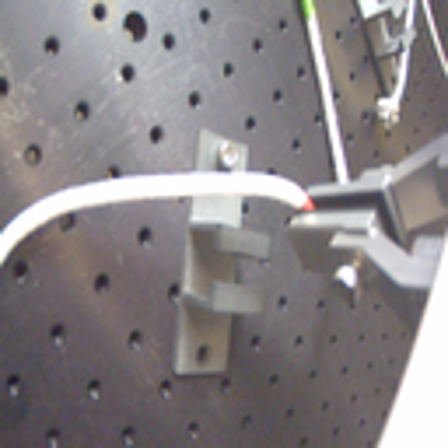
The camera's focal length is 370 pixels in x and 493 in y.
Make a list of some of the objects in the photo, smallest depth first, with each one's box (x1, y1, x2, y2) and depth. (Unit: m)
- gray plastic bracket: [175, 130, 270, 374]; 0.150 m
- metal screw: [217, 140, 242, 172]; 0.177 m
- white cable: [378, 0, 416, 126]; 0.252 m

